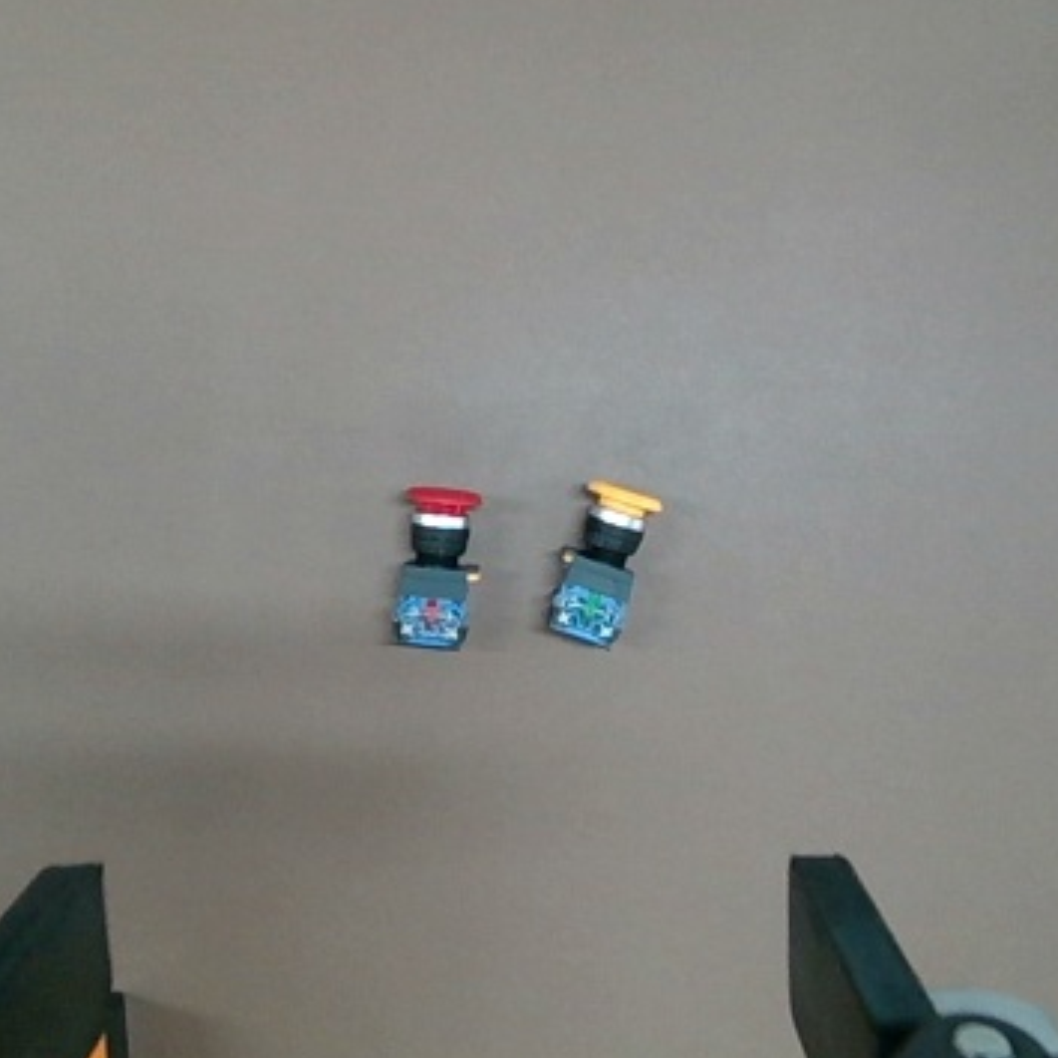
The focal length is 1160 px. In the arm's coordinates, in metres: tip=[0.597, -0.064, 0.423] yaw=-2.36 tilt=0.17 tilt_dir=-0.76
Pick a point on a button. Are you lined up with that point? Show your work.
Button: at (434, 572)
Going straight down, the gripper lands at: (501, 622)
Gap right in the image ≈ -0.032 m
Gap up in the image ≈ 0.027 m
Image right, in the arm's axes = (cos(yaw), sin(yaw)) = (cos(-2.36), sin(-2.36)) = (-0.710, -0.704)
Image up, in the arm's axes = (-sin(yaw), cos(yaw)) = (0.704, -0.710)
Move = gap right × image right + gap up × image up = -0.032 × (-0.710, -0.704) + 0.027 × (0.704, -0.710) = (0.042, 0.003) m
Target = tip + move = (0.597, -0.064) + (0.042, 0.003) = (0.639, -0.061) m
Length of the move = √(0.042² + 0.003²) = 0.042 m
Lined up (within 0.02 m)? 0.042 ≥ 0.02, so no
